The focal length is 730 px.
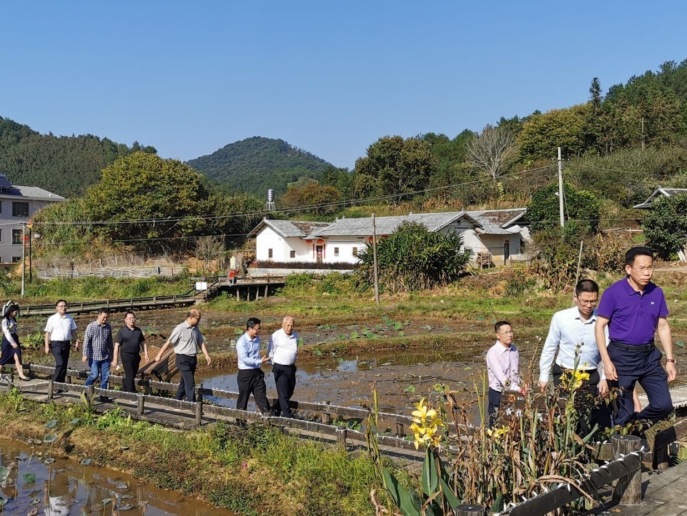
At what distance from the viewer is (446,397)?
4.92 meters

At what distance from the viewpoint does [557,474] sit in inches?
191

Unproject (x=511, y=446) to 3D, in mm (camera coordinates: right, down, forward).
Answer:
(1161, 1297, 4976)

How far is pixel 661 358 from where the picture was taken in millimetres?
5939

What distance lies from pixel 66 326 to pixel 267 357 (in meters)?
5.20

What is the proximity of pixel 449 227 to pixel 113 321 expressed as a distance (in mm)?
20600

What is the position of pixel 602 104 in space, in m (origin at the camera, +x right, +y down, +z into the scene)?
(24.79, -14.70, 68.03)

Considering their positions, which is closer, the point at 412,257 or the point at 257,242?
the point at 412,257

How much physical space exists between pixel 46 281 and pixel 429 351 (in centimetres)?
3127

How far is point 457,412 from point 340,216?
2265 inches

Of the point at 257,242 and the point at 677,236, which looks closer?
the point at 677,236

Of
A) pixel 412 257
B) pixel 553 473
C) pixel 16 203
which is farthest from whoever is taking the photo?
pixel 16 203

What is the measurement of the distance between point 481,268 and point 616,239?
25.7 feet

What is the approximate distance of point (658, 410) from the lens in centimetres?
578

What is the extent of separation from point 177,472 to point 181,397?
2888 millimetres

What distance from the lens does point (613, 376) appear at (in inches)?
219

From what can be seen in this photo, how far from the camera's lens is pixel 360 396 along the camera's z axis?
16264 millimetres

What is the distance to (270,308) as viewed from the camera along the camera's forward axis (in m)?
35.2

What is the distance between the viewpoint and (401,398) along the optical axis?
50.7 feet

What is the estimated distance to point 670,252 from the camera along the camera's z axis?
127 feet

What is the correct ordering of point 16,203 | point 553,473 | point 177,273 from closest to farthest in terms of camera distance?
point 553,473 → point 177,273 → point 16,203

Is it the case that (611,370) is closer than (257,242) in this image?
Yes

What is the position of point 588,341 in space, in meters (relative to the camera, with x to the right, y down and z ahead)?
(2.34, 0.79, 6.81)
